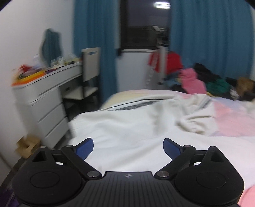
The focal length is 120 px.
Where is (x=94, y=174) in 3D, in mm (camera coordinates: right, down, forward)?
(-18, 36, 60)

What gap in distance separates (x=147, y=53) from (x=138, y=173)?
182.3 cm

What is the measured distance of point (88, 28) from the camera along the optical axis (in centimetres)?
150.8

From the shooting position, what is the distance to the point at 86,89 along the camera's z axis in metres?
1.421

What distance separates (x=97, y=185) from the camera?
2.02 inches

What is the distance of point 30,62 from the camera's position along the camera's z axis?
0.910m

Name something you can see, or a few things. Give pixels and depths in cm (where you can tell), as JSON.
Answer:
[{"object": "white garment", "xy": [127, 132], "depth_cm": 38.5}, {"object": "bed", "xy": [230, 120]}, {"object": "dark striped band", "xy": [132, 106]}]

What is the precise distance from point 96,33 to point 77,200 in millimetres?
2018

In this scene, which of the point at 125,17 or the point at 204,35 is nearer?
the point at 204,35

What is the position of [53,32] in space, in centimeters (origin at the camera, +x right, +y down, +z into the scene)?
(-96.5, -105.0, 110.1)

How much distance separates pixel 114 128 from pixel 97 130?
58mm

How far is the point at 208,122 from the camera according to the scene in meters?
0.385

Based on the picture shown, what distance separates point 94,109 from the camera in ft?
5.908

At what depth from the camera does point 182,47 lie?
1379mm

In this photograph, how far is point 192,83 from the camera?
1.255 metres

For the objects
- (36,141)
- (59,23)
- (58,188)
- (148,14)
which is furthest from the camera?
(148,14)

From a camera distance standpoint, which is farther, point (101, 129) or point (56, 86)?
point (56, 86)

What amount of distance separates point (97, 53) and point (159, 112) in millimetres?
1130
